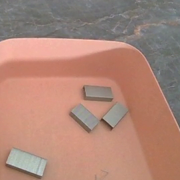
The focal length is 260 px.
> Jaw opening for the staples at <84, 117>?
roughly 1.4 cm
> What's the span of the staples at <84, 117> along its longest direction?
I'd put the staples at <84, 117> at 2.3 cm.
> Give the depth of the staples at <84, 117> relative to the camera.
Roughly 21.9 cm.
